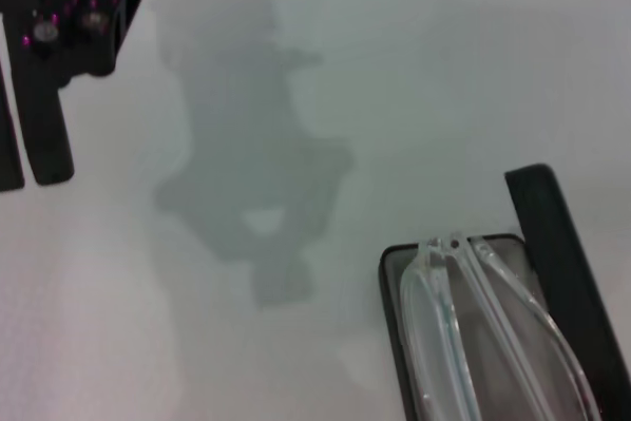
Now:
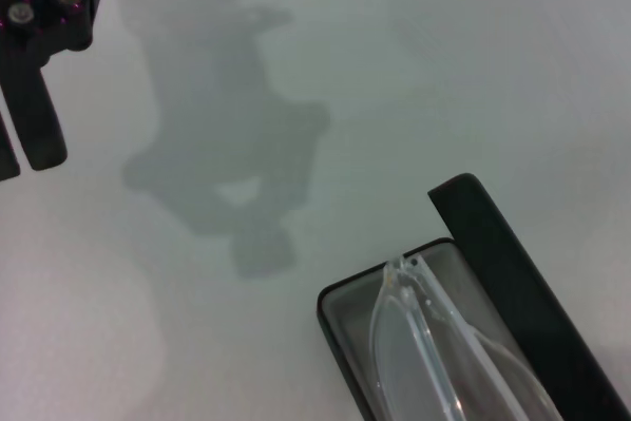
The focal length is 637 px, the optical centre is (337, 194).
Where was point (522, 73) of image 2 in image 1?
[558, 94]
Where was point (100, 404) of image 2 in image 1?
[150, 371]
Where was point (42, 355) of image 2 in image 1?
[100, 322]
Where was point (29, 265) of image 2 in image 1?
[91, 241]
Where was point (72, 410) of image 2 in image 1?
[124, 375]
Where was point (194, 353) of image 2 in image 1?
[238, 332]
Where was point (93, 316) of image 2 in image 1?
[147, 290]
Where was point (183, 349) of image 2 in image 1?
[227, 327]
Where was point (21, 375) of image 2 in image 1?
[80, 339]
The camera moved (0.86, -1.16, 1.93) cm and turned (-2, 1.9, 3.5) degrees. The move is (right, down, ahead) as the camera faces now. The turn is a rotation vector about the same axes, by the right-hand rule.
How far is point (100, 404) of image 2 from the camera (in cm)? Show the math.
In image 1: (150, 371)
Lens distortion: small
Corrected for the turn = (150, 371) rotated by (2, -1.9, -3.5) degrees = (139, 361)
Parallax in y = 361 - 404 = -43 px
Pixels from centre = 361 - 194 = 167 px
Depth = (focal length · move down - pixels from centre · move ahead) / parallax = (637 · (-1.16) - 167 · 1.93) / (-43) = (-738.92 - 322.31) / (-43) = -1061.23 / (-43) = 24.7 cm
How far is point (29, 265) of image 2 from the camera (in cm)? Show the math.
In image 1: (91, 241)
Lens distortion: small
Corrected for the turn = (91, 241) rotated by (2, -1.9, -3.5) degrees = (70, 235)
Parallax in x = 70 - 29 = 41 px
Pixels from centre = 70 - 337 = -267 px
Depth = (focal length · move right - pixels from centre · move ahead) / parallax = (637 · 0.86 - (-267) · 1.93) / 41 = (547.82 - (-515.31)) / 41 = 1063.13 / 41 = 25.9 cm
